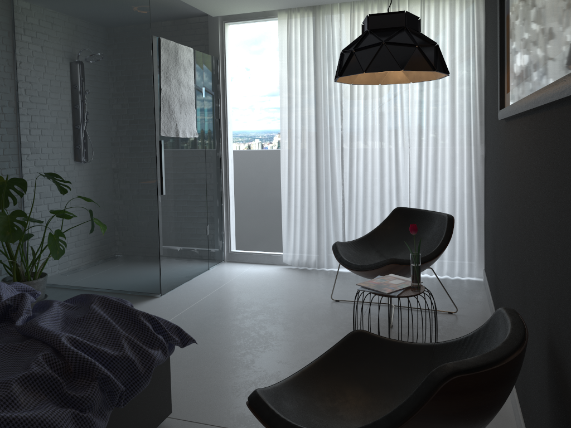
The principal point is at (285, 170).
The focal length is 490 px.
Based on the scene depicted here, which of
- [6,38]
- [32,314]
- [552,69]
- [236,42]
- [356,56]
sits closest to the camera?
[552,69]

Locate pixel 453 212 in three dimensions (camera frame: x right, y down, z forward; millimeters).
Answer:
(1464, 371, 4289)

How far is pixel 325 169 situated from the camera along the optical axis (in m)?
4.65

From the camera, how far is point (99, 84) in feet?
13.3

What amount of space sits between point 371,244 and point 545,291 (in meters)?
2.41

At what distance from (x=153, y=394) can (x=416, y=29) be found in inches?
85.2

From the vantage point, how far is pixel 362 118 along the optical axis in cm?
456

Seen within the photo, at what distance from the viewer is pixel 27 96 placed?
14.2 feet

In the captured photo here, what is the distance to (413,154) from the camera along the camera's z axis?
4413mm

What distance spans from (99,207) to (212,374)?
6.74ft

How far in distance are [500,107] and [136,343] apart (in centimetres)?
211

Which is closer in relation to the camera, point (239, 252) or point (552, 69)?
point (552, 69)

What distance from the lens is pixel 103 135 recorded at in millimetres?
4081

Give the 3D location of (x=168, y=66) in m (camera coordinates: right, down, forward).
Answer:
(-0.97, -0.86, 4.08)

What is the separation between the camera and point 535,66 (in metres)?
1.67

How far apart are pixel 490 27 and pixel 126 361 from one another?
128 inches

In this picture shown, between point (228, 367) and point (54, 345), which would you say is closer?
point (54, 345)

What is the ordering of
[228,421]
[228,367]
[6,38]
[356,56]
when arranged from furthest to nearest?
1. [6,38]
2. [228,367]
3. [356,56]
4. [228,421]

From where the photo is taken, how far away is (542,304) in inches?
62.2

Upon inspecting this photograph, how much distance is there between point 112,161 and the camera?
160 inches

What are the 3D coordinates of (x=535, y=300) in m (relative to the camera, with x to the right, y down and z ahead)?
(0.87, 0.45, 1.71)

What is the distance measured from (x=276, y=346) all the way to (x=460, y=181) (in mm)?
2271

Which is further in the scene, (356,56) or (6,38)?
(6,38)
